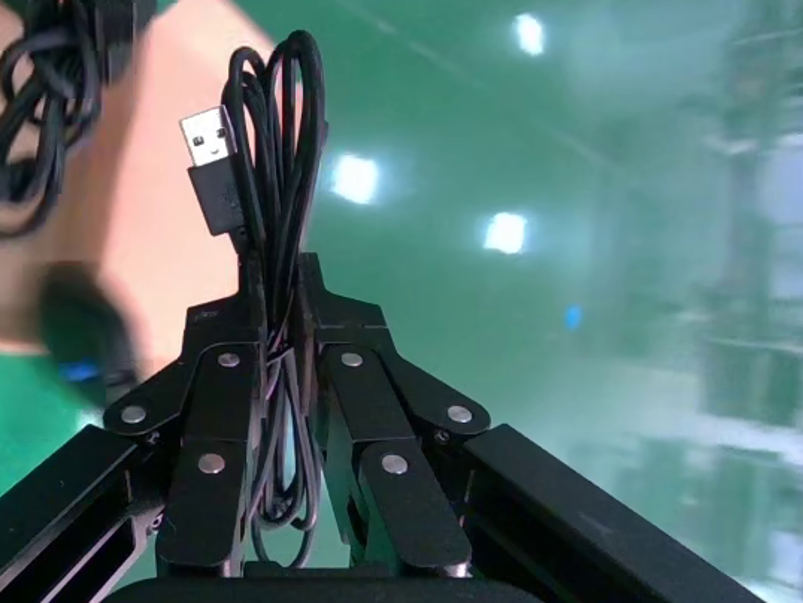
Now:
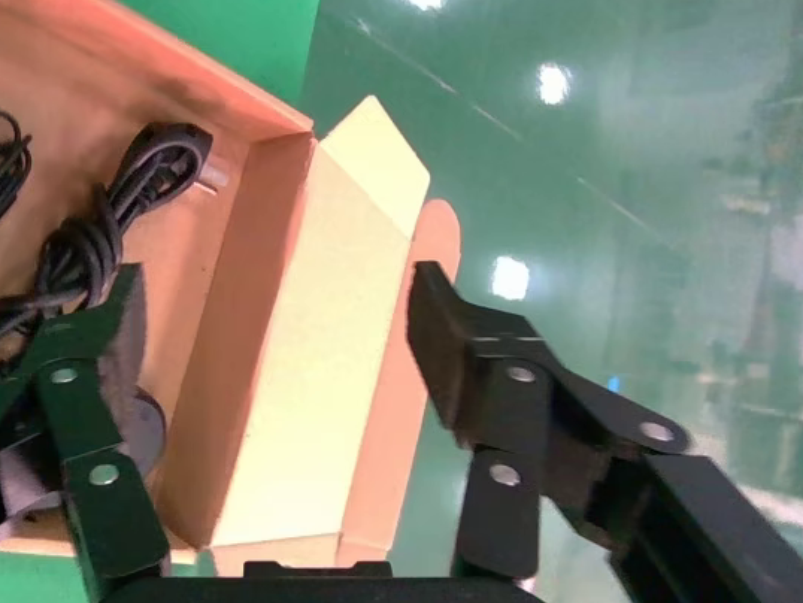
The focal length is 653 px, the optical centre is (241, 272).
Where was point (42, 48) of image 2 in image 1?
out of view
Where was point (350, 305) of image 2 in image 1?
hidden
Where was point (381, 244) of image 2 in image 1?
hidden
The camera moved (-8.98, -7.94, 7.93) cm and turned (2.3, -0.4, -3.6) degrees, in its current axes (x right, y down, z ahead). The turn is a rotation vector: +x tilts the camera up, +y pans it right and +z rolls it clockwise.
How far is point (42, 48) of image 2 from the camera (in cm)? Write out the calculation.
Match in image 1: out of view, so can't triangulate
Depth ≈ 32.9 cm
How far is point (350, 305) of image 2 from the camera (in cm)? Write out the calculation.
Match in image 1: hidden, so can't triangulate
Depth ≈ 46.2 cm
